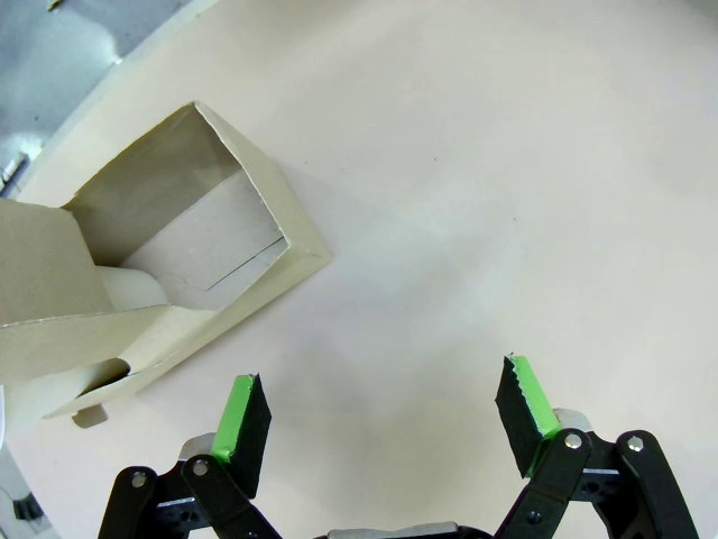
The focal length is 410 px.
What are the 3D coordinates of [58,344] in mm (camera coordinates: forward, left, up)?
(126, 116, -27)

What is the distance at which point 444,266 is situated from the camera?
23.8 centimetres

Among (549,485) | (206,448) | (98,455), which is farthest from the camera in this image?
(98,455)

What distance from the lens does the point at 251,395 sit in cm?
11.9

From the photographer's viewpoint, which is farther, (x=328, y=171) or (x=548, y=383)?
(x=328, y=171)

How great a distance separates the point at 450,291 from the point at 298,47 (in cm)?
20.1

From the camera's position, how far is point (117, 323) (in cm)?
15.0

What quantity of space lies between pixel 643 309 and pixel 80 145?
456mm

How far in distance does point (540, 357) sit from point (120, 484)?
22.4cm

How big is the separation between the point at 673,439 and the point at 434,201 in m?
0.240

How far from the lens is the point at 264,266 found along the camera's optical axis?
0.254 meters

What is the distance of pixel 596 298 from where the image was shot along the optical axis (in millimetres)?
224

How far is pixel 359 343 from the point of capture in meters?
0.242

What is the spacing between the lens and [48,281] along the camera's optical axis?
0.121 meters

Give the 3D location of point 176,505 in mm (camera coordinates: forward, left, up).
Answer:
(81, 44, -56)

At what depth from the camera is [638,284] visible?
0.220 m

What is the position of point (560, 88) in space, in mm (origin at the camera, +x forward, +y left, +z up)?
(234, -138, 128)

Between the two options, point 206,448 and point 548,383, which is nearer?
point 206,448

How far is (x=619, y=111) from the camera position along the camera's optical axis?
227 millimetres

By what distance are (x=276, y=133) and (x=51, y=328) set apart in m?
0.192

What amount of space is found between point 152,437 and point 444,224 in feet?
0.838

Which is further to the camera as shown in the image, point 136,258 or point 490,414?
point 136,258

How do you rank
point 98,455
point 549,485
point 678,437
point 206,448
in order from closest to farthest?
point 549,485 < point 206,448 < point 678,437 < point 98,455
